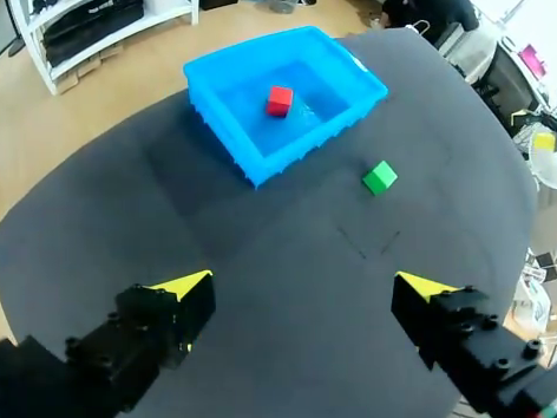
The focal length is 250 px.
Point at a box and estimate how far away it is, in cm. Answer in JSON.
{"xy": [223, 109], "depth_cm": 23.6}
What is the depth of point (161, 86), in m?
1.10
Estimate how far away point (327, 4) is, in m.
1.93
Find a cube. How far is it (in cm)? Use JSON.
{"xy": [280, 100], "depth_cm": 30.5}
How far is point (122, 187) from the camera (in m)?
0.24
